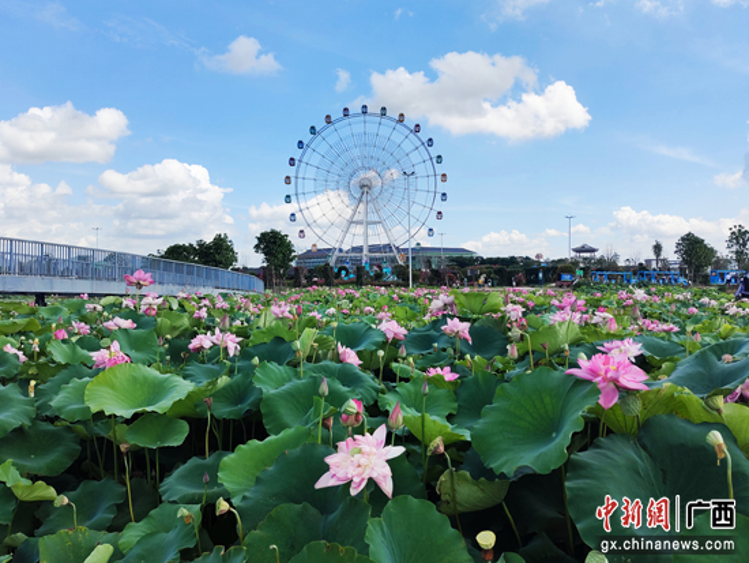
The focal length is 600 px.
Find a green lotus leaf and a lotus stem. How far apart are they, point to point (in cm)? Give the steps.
Green lotus leaf: at (307, 529), depth ≈ 137.6 cm
Lotus stem: at (567, 515), depth ≈ 139.7 cm
Difference across the image ≈ 60.4 cm
Depth difference = 139.7 − 137.6 = 2.1 cm
Straight-line distance = √(difference across the image² + depth difference²) = √(60.4² + 2.1²) = 60.4 cm
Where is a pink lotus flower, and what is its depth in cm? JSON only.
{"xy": [361, 462], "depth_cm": 137.3}
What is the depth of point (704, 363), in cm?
150.8
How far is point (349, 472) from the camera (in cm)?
137.2
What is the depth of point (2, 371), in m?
1.67
